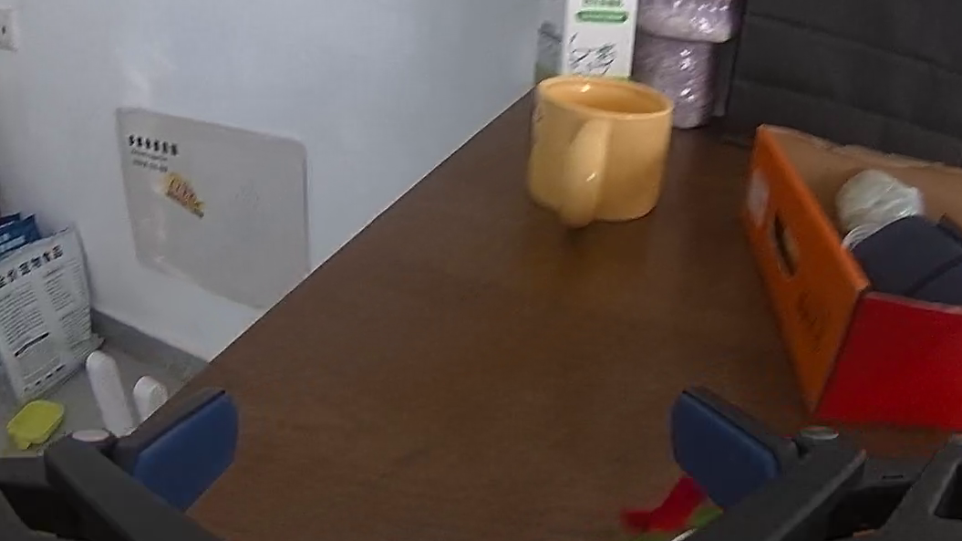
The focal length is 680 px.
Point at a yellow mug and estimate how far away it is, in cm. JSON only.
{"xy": [598, 133], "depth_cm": 40.3}
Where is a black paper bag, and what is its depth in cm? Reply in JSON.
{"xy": [867, 38], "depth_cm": 53.7}
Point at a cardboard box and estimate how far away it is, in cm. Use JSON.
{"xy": [872, 356], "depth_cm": 25.1}
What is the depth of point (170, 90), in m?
1.051
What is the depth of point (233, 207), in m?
1.076
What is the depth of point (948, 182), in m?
0.414
